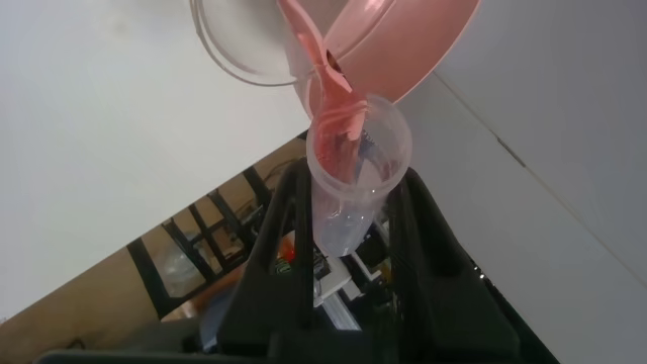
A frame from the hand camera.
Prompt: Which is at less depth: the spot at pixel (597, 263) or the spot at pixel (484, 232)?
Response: The spot at pixel (597, 263), I think.

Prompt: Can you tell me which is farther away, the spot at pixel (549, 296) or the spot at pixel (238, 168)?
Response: The spot at pixel (549, 296) lies farther out.

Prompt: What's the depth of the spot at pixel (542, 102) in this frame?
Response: Roughly 0.309 metres from the viewpoint.

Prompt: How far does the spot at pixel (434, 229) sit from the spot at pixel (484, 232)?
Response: ~0.495 metres

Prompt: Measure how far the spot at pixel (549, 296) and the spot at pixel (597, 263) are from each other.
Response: About 0.125 metres, straight-line.

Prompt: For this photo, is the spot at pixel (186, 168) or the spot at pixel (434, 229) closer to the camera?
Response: Closer: the spot at pixel (434, 229)

